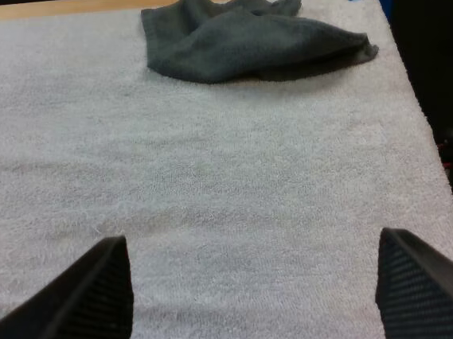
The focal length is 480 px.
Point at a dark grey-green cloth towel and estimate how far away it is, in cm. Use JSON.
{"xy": [203, 40], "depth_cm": 55.0}
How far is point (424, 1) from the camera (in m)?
0.988
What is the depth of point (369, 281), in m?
0.353
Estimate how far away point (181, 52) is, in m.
0.549
